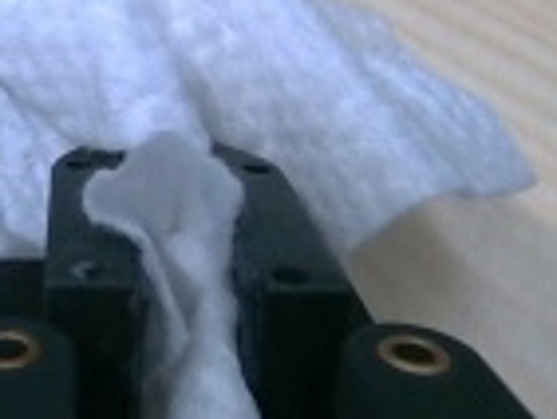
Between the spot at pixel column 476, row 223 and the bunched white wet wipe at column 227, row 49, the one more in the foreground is the bunched white wet wipe at column 227, row 49.
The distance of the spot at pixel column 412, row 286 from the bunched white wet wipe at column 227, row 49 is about 59 millimeters.
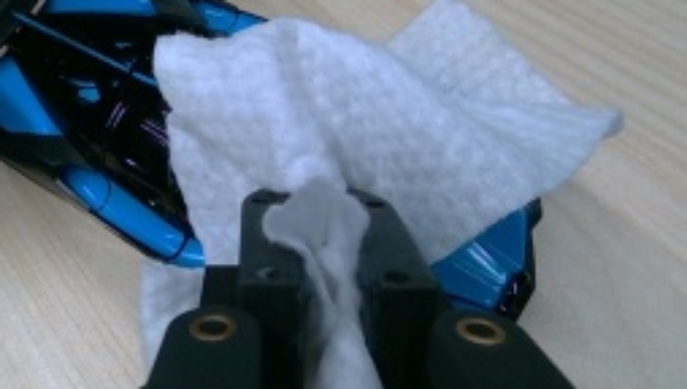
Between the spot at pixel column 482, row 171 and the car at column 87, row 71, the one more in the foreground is the spot at pixel column 482, row 171.
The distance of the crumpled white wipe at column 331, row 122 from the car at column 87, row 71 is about 80 millimeters.
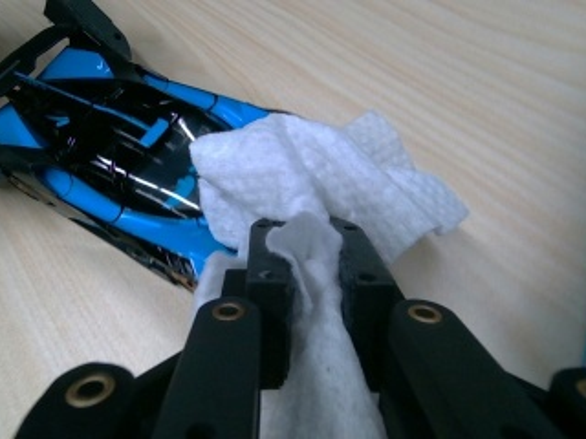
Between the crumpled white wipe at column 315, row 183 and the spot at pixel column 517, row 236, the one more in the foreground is the crumpled white wipe at column 315, row 183.
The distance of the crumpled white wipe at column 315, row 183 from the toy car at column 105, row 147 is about 77 millimeters.
